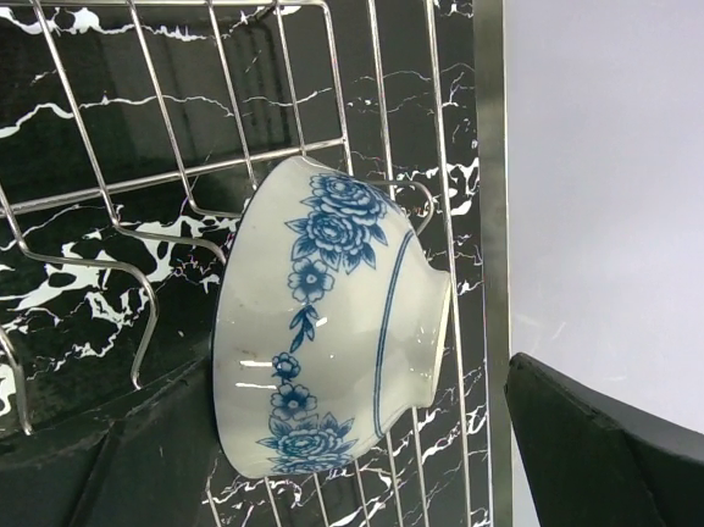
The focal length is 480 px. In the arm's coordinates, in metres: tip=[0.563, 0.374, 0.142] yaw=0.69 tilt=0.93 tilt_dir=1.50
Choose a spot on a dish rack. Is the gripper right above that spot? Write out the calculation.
Dish rack: at (9, 212)
Spot straight below the gripper: (365, 360)
Gap right in the picture ≈ -0.071 m
Gap up in the picture ≈ 0.043 m
Picture right, in the arm's axes = (cos(yaw), sin(yaw)) = (cos(0.69), sin(0.69)) = (0.771, 0.637)
Picture up, in the arm's axes = (-sin(yaw), cos(yaw)) = (-0.637, 0.771)
Move = gap right × picture right + gap up × picture up = -0.071 × (0.771, 0.637) + 0.043 × (-0.637, 0.771) = (-0.082, -0.012) m
Target = tip + move = (0.563, 0.374) + (-0.082, -0.012) = (0.481, 0.362) m
Length of the move = √((-0.082)² + (-0.012)²) = 0.083 m
Lined up (within 0.02 m)? 0.083 ≥ 0.02, so no
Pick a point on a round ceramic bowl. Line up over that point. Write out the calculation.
Round ceramic bowl: at (332, 326)
Spot straight below the gripper: (365, 360)
Gap right in the picture ≈ -0.024 m
Gap up in the picture ≈ 0.020 m
Picture right, in the arm's axes = (cos(yaw), sin(yaw)) = (cos(0.69), sin(0.69)) = (0.771, 0.637)
Picture up, in the arm's axes = (-sin(yaw), cos(yaw)) = (-0.637, 0.771)
Move = gap right × picture right + gap up × picture up = -0.024 × (0.771, 0.637) + 0.020 × (-0.637, 0.771) = (-0.031, 0.000) m
Target = tip + move = (0.563, 0.374) + (-0.031, 0.000) = (0.532, 0.374) m
Length of the move = √((-0.031)² + 0.000²) = 0.031 m
Already lined up (within 0.02 m)? 0.031 ≥ 0.02, so no
